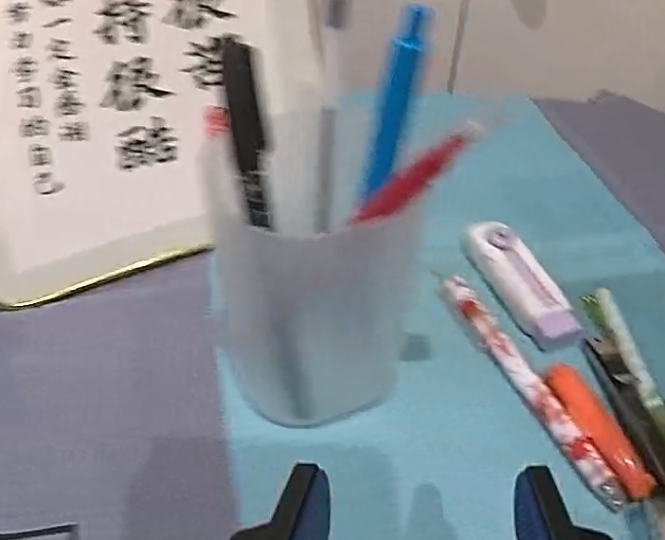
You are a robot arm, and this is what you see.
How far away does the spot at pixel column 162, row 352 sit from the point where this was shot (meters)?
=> Roughly 0.244 m.
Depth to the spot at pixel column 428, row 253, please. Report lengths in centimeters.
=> About 29.6 cm from the camera.
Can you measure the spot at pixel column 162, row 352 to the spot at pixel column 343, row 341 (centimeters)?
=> They're about 9.5 cm apart.
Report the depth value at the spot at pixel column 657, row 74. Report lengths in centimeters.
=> 63.4 cm, roughly.
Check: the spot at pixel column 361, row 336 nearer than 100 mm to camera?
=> no
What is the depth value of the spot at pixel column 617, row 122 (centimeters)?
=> About 43.6 cm from the camera.
